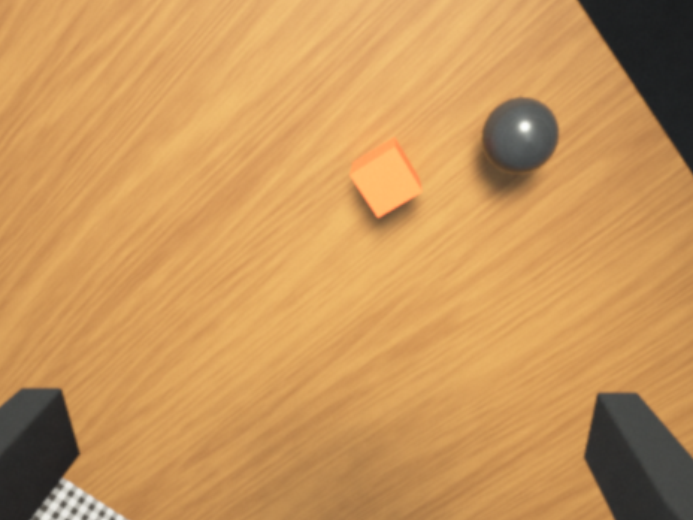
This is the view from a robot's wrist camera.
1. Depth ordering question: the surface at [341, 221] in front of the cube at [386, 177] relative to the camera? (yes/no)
no
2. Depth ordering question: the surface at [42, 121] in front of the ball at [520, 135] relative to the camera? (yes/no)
no
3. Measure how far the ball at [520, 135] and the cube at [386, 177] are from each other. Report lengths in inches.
4.0 in
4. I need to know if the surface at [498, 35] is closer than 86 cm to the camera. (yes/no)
yes
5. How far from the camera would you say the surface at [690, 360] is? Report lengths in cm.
47.1 cm
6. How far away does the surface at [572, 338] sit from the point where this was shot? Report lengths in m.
0.471 m
